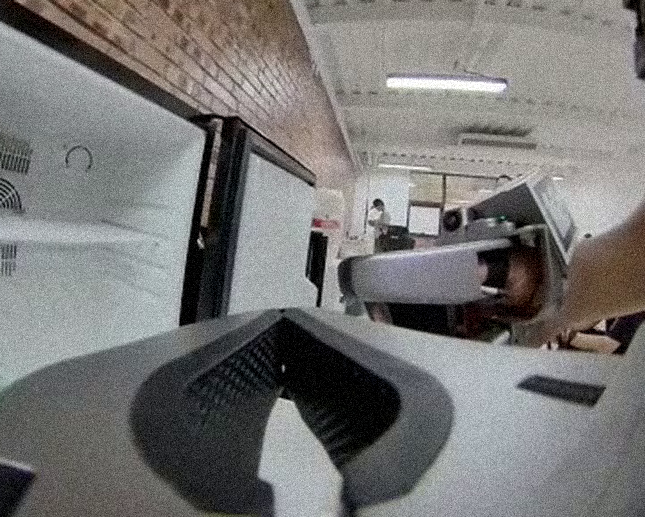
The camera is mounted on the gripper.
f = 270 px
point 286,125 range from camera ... 156.9 cm
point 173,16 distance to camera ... 48.5 cm
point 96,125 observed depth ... 23.9 cm
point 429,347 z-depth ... 8.6 cm
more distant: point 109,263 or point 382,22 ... Point 382,22
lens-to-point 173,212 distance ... 31.5 cm
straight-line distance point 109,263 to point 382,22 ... 254.4 cm
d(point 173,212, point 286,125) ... 148.8 cm
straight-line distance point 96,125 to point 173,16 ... 59.2 cm
